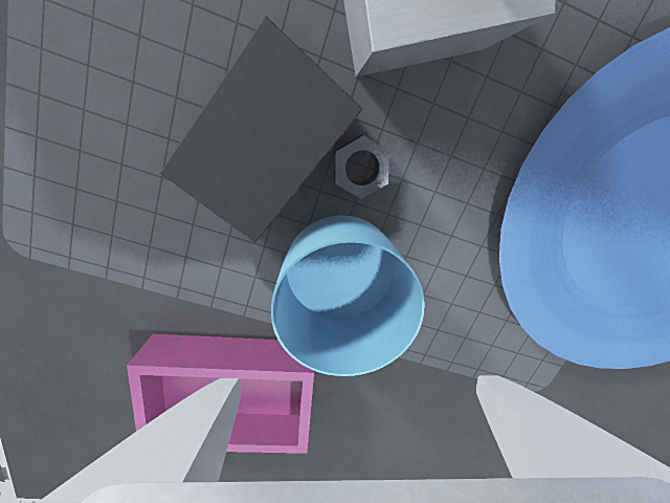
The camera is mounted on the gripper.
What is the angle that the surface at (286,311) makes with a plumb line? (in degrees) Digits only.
2
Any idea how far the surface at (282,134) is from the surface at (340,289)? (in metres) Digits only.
0.12
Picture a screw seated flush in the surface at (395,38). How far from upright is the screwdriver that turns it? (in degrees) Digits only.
0
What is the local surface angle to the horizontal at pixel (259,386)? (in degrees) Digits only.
0
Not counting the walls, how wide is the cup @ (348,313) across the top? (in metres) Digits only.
0.08
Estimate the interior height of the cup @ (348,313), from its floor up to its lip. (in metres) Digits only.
0.06
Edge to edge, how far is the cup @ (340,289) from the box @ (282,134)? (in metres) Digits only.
0.02
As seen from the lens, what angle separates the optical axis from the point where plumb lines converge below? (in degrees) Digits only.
20
